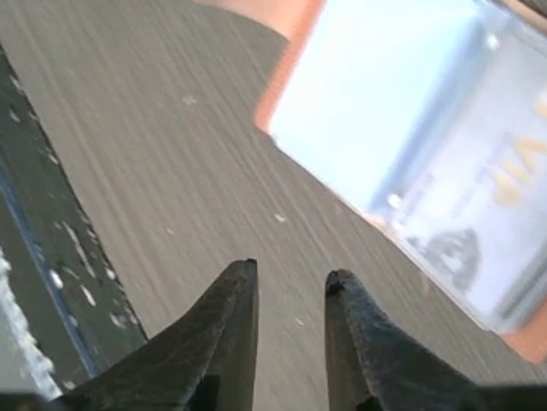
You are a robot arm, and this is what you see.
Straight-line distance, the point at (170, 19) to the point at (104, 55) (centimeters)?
5.7
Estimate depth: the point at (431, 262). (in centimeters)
25.4
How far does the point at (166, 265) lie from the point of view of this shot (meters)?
0.373
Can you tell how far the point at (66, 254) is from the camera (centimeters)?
43.2
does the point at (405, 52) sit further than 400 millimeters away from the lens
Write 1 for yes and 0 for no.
0
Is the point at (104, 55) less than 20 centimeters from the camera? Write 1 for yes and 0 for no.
0
